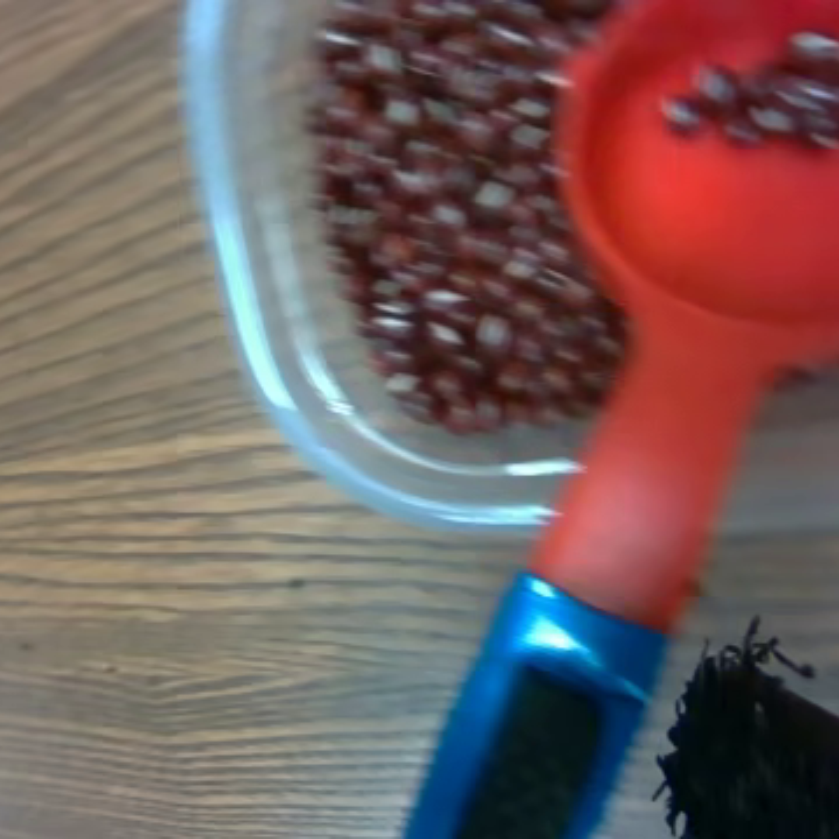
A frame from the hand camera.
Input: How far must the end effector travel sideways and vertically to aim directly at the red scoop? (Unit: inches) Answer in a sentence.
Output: For the TCP to aim directly at the red scoop, the required in-plane correction is 3.0 inches to the right and 1.7 inches up.
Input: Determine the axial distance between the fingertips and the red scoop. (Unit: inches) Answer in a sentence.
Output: The approach-axis offset between the TCP and the red scoop is 2.0 inches.
